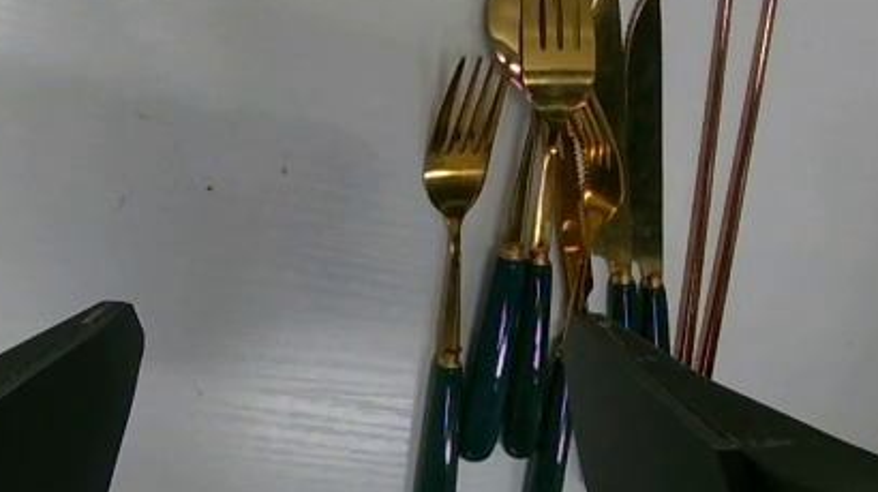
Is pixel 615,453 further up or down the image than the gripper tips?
Down.

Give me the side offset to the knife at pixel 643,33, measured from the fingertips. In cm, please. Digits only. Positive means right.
9.8

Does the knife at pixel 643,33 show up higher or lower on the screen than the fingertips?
Higher.

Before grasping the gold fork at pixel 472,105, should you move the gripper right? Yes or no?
Yes.

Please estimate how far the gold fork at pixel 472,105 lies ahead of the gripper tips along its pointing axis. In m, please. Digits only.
0.127

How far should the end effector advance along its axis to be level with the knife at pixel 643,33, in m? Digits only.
0.162

